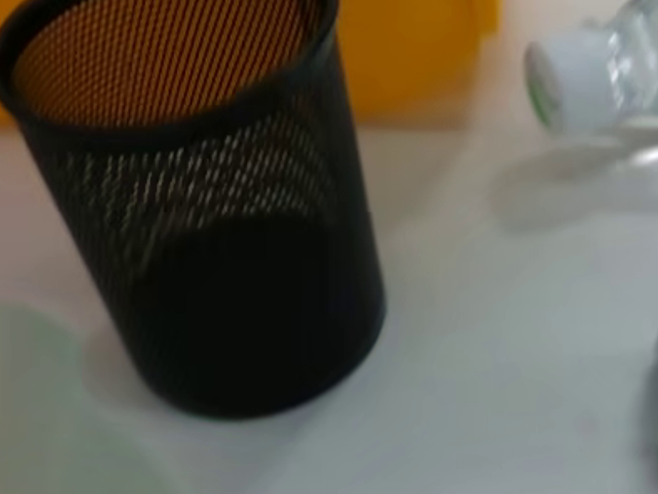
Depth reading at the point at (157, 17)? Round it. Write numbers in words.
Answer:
Twenty-eight centimetres
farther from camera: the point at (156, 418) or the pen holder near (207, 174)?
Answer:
The point at (156, 418)
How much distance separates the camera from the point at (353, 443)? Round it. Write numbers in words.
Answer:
Twenty-seven centimetres
